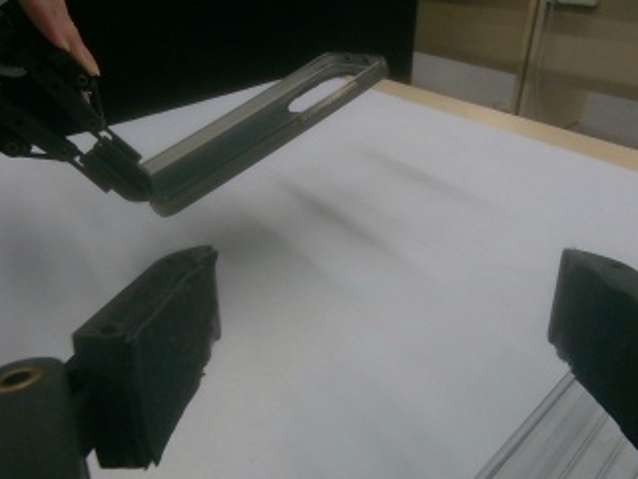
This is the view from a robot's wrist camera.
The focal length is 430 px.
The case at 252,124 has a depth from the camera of 27.2 cm.
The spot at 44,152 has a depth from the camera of 24.2 cm.
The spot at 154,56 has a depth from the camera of 113.0 cm.
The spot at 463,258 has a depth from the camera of 29.3 cm.
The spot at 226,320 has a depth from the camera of 26.3 cm.
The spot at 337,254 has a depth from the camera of 30.7 cm.
